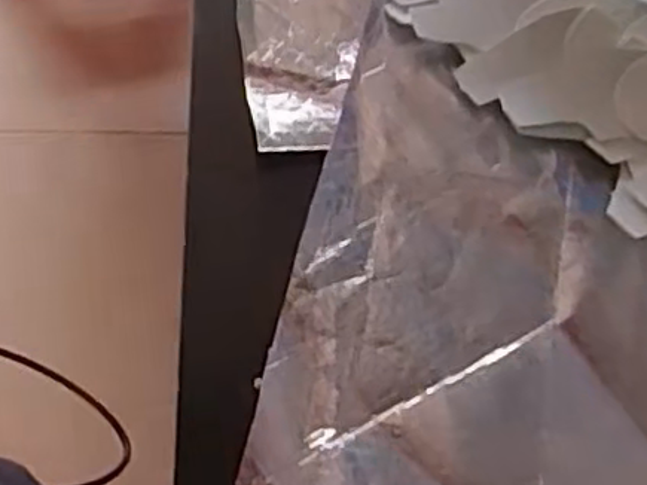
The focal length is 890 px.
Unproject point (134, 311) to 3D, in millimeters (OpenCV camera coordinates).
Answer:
(-235, 86, 1099)

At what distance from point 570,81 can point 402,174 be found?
8.0cm

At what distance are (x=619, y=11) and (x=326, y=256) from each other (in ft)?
0.530

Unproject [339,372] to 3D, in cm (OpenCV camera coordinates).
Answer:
(0.5, 4.6, 32.7)

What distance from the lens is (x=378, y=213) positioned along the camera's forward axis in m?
0.357

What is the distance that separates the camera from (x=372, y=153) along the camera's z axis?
14.46 inches

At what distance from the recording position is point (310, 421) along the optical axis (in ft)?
1.038

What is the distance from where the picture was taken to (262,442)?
0.308 m

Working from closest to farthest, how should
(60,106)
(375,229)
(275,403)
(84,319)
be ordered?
1. (275,403)
2. (375,229)
3. (84,319)
4. (60,106)

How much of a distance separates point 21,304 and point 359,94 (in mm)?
825

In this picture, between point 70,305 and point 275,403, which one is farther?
point 70,305

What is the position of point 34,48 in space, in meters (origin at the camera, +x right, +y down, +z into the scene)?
(-0.418, -0.280, 1.230)

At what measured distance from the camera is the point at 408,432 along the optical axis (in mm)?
321

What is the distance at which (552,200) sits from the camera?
369 mm

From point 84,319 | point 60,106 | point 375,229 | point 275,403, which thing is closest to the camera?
point 275,403

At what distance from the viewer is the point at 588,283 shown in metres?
0.357

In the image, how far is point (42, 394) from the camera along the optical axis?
0.552 m

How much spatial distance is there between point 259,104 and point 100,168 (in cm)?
84.5

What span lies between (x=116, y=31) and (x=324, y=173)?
968 mm

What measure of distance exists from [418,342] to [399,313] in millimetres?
13

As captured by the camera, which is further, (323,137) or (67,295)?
(67,295)

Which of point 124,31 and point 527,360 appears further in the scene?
point 124,31

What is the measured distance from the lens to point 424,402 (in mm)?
327
